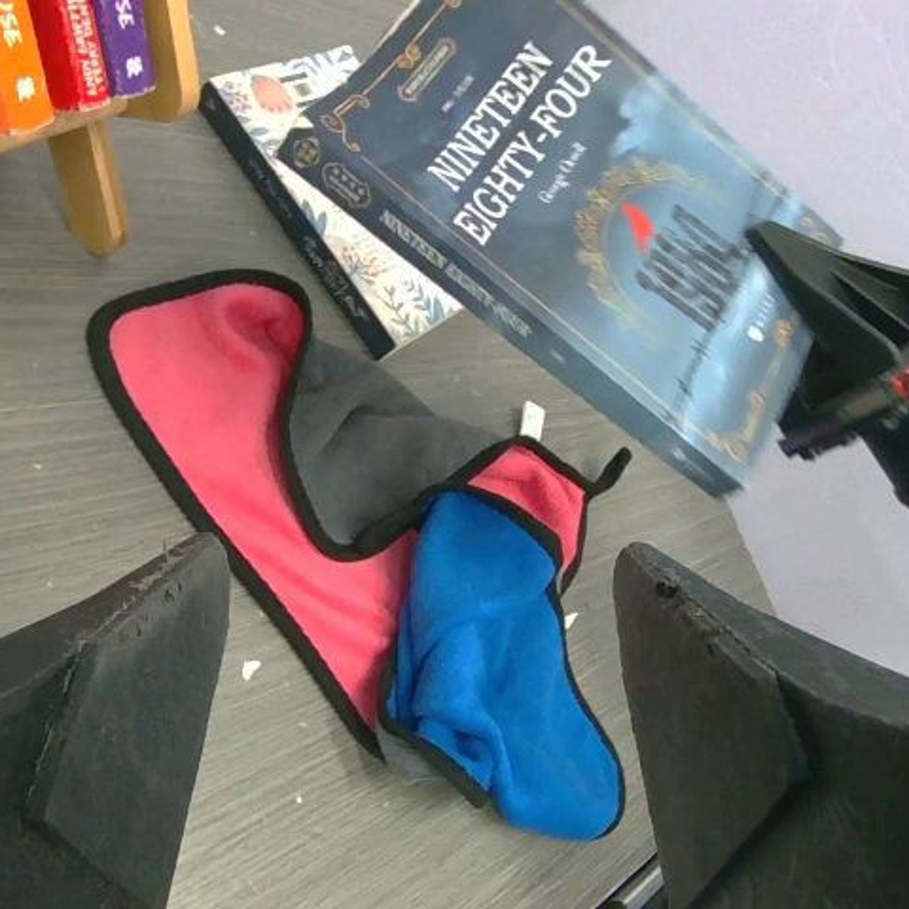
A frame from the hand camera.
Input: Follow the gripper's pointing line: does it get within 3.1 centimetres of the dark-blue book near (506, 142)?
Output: no
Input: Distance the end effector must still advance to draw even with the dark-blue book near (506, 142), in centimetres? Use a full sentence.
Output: Only counting the approach direction, the dark-blue book near (506, 142) is forward of the fingertip plane by 21.3 centimetres.
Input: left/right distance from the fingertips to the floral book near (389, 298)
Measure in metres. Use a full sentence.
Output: I need to move sideways to line up with the floral book near (389, 298), and the move is 0.024 metres to the left.
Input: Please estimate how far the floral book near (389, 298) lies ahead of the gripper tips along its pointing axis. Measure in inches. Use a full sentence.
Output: Ignoring sideways offset, the floral book near (389, 298) is ahead of the fingertips along the approach axis by 12.8 inches.
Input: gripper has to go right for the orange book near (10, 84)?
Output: no
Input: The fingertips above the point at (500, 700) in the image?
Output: Yes.
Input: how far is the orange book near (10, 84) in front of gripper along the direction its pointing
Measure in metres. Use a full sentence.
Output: The orange book near (10, 84) lies ahead of the gripper tips, along the gripper axis, by 0.186 metres.
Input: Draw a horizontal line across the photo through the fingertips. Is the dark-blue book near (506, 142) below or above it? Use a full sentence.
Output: In the photo, the dark-blue book near (506, 142) is above the fingertips.
